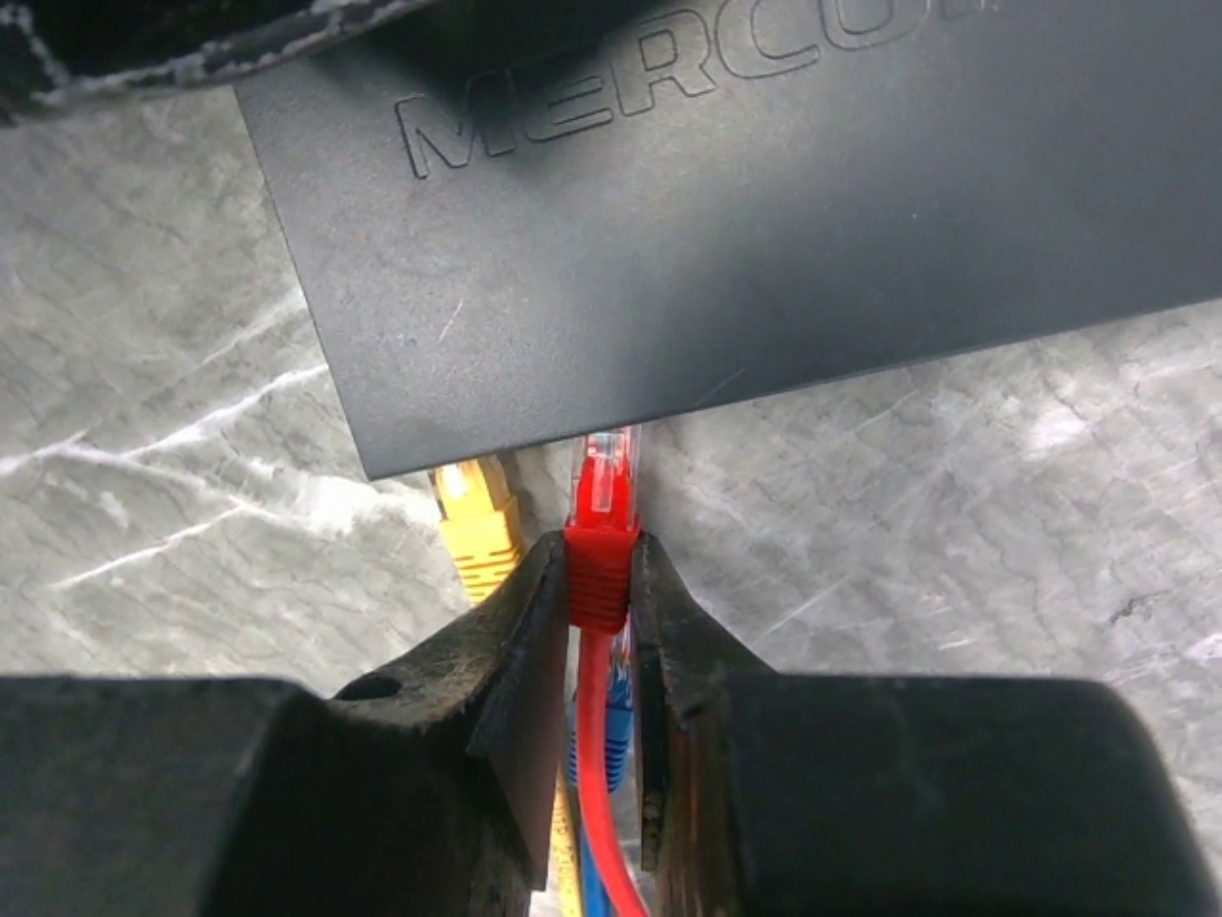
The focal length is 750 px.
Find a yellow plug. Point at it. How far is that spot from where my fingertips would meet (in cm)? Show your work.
Where the fingertips would meet: at (598, 547), depth ≈ 14.9 cm
Yellow plug: at (482, 530), depth ≈ 14.0 cm
Ahead = object depth - fingertip depth = 14.0 - 14.9 = -0.9 cm
Right of the fingertips ≈ -2.1 cm
Down from the fingertips ≈ -0.4 cm
Distance = √(ahead² + right² + down²) = √((-0.9)² + (-2.1)² + (-0.4)²) = 2.3 cm
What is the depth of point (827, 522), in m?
0.15
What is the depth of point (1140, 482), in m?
0.14
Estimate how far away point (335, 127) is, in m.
0.11
